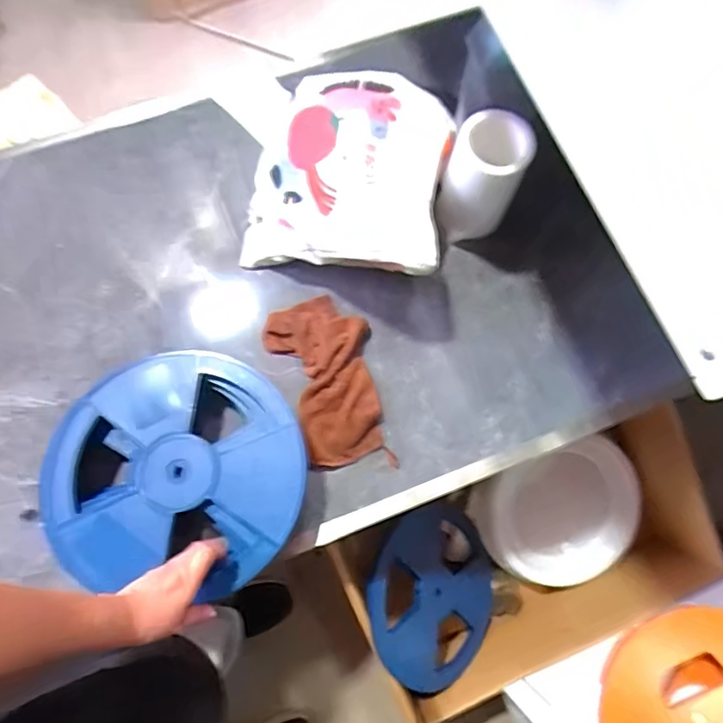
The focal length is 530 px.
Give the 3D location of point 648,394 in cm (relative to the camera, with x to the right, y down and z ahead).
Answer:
(42.4, 4.9, 77.7)

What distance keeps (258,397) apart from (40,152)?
0.686 metres

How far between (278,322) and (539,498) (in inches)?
25.31

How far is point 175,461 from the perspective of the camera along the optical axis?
0.693m

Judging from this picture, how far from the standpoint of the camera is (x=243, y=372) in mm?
728

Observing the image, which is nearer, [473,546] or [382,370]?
[382,370]

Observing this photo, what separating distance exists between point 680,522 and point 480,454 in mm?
537

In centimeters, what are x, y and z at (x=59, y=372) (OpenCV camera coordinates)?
(-46.1, 1.6, 80.4)

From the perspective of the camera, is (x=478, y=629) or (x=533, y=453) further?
(x=478, y=629)

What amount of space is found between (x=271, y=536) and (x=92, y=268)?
0.512 meters

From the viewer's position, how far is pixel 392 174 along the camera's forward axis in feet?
2.456

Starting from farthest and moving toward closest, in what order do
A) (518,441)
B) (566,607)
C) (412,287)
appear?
(566,607) > (412,287) > (518,441)

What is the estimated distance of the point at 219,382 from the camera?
2.382ft

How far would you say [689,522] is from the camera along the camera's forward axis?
3.324 ft

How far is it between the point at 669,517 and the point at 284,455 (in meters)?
0.804

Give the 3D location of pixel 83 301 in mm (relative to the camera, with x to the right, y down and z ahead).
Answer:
(-436, -94, 824)

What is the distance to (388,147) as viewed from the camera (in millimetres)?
735

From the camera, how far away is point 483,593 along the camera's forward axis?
3.451 ft

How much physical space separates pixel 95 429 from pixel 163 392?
0.103m

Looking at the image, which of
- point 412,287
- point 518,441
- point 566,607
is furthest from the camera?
point 566,607

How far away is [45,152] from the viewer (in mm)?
990

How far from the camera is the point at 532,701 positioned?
0.893 metres
